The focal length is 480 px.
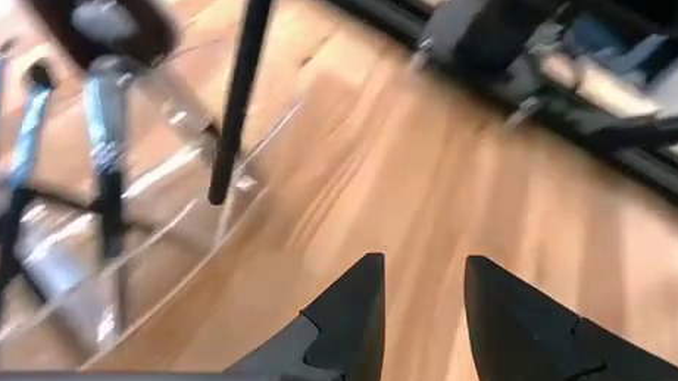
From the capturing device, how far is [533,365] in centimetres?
6.8

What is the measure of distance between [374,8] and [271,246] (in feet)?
0.88

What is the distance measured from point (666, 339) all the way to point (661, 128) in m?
0.19

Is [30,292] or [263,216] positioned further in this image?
[263,216]

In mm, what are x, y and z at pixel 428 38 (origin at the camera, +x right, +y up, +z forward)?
(82, 137, 426)

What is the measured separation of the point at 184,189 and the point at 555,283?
0.26 m

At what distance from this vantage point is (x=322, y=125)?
1.153 feet

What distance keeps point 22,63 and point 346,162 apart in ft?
0.66

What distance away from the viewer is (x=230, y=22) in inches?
15.14

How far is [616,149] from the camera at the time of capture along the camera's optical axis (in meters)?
0.43

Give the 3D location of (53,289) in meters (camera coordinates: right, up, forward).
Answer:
(-0.130, -0.045, 0.231)

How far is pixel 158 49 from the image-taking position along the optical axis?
196 mm

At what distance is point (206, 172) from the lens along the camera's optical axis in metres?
0.30

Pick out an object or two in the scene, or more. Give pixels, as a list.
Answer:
- dark stick (240, 90)

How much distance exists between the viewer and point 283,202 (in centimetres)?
30.1

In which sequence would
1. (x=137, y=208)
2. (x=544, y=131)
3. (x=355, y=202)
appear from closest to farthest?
(x=137, y=208) < (x=355, y=202) < (x=544, y=131)

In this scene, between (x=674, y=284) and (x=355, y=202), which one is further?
(x=674, y=284)

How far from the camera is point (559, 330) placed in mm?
67
